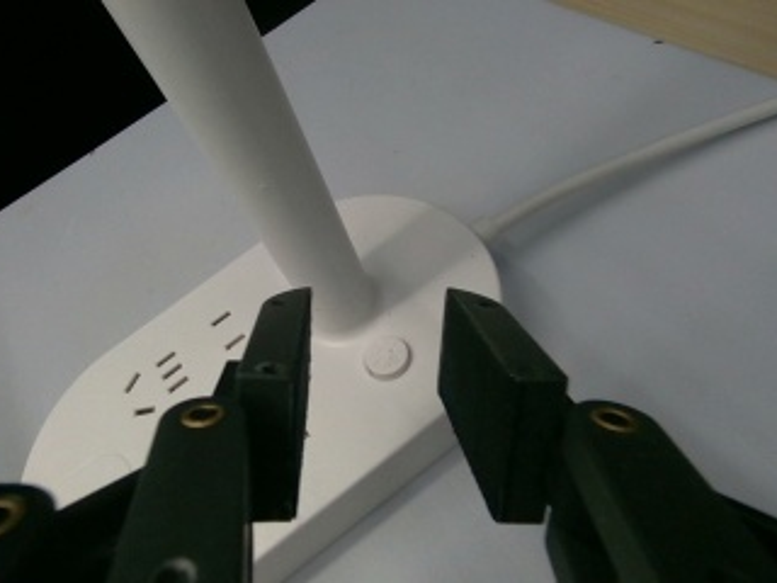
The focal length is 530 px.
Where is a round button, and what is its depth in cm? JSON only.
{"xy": [387, 358], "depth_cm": 16.0}
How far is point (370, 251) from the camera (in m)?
0.188
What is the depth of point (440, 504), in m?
0.164
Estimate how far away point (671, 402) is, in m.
0.159
